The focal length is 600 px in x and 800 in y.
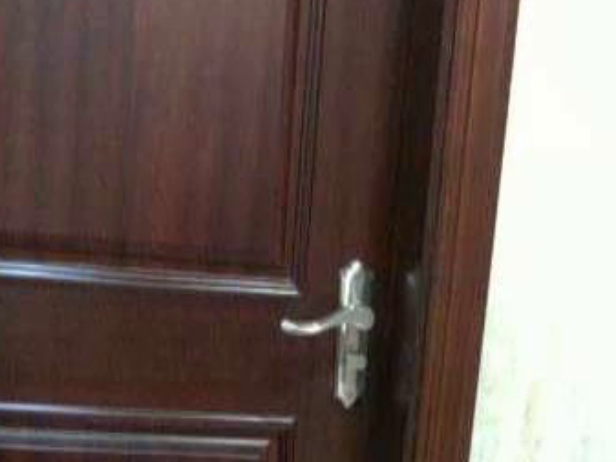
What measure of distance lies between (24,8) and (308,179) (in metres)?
0.371

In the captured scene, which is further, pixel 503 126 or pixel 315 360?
pixel 315 360

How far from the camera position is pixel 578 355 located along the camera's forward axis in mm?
745

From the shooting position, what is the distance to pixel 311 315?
2.547ft

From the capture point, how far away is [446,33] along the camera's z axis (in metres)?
0.698

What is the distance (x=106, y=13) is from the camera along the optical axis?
0.705 meters

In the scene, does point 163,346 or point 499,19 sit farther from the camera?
point 163,346

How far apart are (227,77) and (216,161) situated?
0.253 feet

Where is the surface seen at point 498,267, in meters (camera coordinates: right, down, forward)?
(0.219, 0.033, 0.718)

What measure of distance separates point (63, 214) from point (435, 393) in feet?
1.559

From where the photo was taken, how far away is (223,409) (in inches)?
30.11

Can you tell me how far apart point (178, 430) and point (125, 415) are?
2.76 inches

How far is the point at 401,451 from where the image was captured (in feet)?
2.393

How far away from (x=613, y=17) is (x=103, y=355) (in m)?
0.669

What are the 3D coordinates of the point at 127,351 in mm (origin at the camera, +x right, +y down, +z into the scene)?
(-231, 115, 735)

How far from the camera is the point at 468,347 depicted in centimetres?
69.7

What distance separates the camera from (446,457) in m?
0.704

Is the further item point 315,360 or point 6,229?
point 315,360

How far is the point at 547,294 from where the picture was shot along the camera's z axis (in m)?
0.731

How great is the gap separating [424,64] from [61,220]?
45.9 centimetres

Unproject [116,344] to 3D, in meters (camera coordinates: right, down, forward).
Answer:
(-0.244, 0.108, 0.732)
